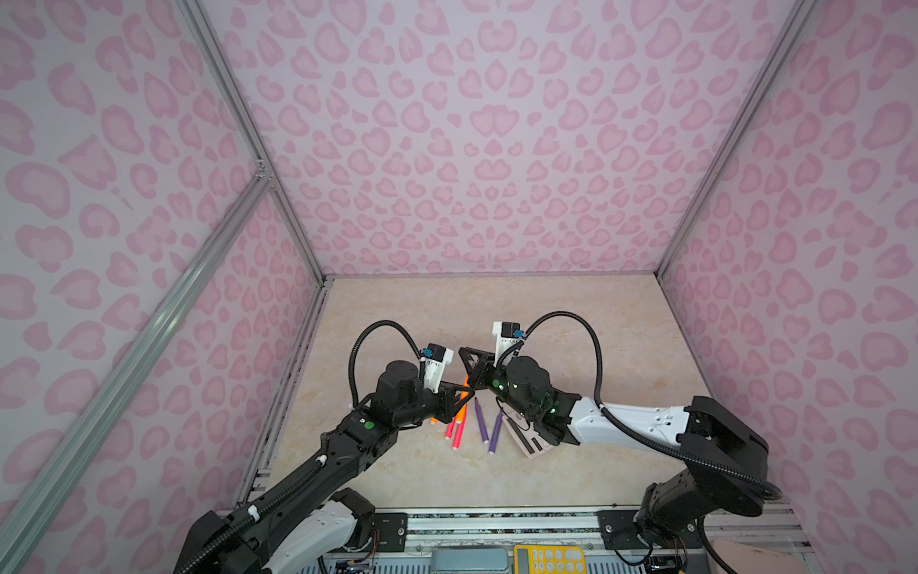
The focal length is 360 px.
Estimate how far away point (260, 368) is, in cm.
95.6
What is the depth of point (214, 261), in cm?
73.4
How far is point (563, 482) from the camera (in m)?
0.813
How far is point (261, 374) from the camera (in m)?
0.952
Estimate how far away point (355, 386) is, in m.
0.618
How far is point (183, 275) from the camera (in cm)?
69.4
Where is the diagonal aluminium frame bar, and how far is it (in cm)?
(258, 183), 89.4 cm
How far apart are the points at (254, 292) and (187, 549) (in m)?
0.653
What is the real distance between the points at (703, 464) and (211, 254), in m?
0.903
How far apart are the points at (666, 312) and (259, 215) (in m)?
1.225
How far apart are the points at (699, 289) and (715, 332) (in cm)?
14.6
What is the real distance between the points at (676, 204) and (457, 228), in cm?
65.8
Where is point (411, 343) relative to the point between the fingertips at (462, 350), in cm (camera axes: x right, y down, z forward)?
-9.4, -2.6, -9.4
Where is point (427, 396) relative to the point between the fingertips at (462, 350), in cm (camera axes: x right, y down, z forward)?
-6.3, 7.6, -9.7
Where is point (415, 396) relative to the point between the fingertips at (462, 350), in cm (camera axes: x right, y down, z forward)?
-8.4, 7.2, -11.1
